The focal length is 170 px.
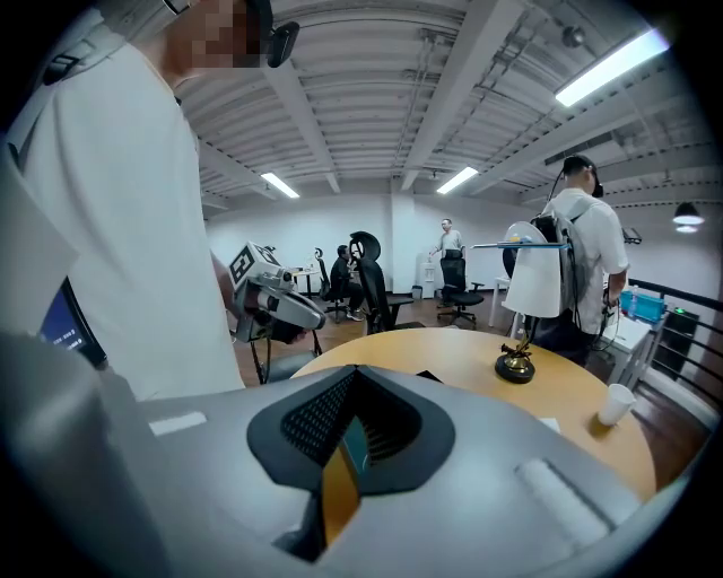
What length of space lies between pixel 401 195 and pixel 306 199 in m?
2.444

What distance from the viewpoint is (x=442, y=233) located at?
4.084 metres

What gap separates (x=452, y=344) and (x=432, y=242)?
13.246 feet

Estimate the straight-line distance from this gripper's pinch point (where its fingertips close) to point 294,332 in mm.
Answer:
191

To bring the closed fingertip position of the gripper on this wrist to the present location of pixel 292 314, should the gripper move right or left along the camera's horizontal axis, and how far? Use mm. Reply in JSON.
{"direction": "left", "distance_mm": 90}

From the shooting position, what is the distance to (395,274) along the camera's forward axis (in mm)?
4276

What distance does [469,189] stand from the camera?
377.5 cm

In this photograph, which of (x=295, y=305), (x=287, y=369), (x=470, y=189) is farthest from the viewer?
(x=470, y=189)

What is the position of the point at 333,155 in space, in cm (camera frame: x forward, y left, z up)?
(280.0, 52.5, 249.2)

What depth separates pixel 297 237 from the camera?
4175 millimetres

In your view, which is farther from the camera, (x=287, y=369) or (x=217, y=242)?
(x=217, y=242)

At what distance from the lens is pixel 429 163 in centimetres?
305.0

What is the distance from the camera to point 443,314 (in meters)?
2.817

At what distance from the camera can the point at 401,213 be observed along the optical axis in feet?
13.273

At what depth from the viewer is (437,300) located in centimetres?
390.6

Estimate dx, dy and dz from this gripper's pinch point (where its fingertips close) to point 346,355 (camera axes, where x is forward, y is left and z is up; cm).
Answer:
(48.1, 4.7, -20.3)

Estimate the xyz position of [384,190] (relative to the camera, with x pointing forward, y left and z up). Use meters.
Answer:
(4.050, -0.608, 2.436)

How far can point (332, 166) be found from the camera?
117.63 inches

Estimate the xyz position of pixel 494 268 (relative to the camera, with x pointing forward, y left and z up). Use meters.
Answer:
(3.864, -3.556, 0.434)

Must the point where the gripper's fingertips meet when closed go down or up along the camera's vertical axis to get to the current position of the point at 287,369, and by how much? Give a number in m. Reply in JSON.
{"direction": "down", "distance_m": 0.486}

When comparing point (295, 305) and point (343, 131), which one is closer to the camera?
point (295, 305)

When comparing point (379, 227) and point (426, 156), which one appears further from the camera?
point (379, 227)

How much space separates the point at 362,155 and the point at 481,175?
2.888 meters

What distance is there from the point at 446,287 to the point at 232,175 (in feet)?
14.623

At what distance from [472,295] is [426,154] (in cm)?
248.3

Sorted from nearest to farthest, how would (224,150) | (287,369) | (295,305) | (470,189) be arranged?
1. (295,305)
2. (287,369)
3. (224,150)
4. (470,189)

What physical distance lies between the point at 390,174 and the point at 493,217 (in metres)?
3.092
